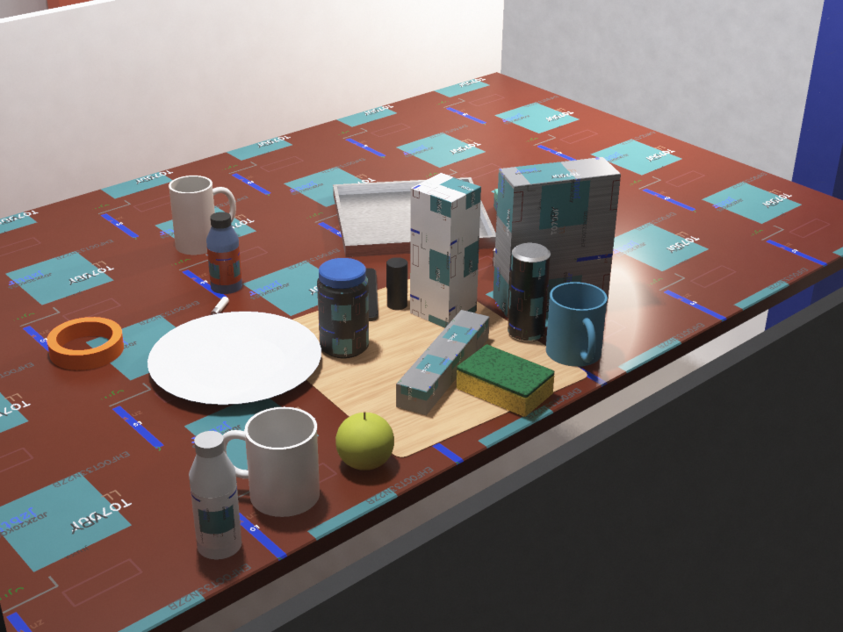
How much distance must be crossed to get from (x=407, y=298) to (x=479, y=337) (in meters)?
0.16

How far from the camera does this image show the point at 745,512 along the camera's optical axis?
4.738ft

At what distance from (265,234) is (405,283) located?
337 mm

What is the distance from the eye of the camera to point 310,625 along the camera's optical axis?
0.97 meters

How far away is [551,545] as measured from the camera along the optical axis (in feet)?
3.84

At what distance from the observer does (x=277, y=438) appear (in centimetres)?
140.5

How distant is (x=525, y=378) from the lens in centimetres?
154.7

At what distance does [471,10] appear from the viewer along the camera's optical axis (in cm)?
255.0

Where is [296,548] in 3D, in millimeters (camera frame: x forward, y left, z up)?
(1321, 138, -256)

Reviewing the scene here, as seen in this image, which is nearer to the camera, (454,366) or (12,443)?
(12,443)

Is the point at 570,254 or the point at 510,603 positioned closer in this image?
the point at 510,603

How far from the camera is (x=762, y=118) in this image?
13.666ft

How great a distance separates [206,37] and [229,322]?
680 mm

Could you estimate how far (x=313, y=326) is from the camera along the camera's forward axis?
67.91 inches

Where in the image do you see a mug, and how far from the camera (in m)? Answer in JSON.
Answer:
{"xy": [576, 326], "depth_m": 1.607}

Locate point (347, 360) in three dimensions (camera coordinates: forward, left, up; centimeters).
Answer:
(164.8, 10.2, -6.1)

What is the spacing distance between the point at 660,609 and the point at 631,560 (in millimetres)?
134

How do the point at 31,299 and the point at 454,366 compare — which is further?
the point at 31,299
